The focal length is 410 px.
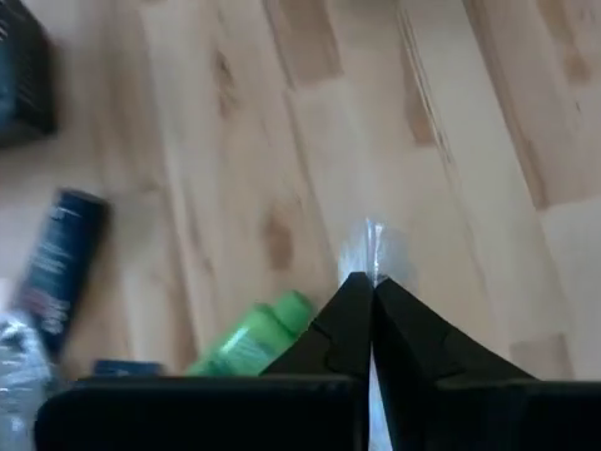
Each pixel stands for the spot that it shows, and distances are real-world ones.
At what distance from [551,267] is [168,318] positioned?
0.775 ft

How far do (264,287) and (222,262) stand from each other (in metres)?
0.033

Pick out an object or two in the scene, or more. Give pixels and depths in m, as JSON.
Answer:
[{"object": "dark blue tube", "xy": [59, 271], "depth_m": 0.265}]

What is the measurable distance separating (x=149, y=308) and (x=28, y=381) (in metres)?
0.085

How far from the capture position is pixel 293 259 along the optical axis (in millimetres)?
256

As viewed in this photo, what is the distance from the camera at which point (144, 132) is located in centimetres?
29.3

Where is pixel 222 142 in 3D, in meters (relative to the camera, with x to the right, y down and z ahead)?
(-0.052, -0.056, 0.280)

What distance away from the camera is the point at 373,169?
10.06 inches

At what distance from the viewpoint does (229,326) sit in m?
0.257

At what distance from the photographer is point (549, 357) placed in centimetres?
21.6

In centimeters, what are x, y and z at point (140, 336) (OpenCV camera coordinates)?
(-10.2, 7.1, 26.7)

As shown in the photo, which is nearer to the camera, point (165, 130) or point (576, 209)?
point (576, 209)

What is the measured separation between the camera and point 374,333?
0.087m

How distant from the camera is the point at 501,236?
23.3cm

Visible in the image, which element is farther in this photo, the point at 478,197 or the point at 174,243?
the point at 174,243

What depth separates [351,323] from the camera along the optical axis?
0.246 feet

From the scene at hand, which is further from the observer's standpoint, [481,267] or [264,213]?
[264,213]

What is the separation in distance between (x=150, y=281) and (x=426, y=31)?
0.246 m
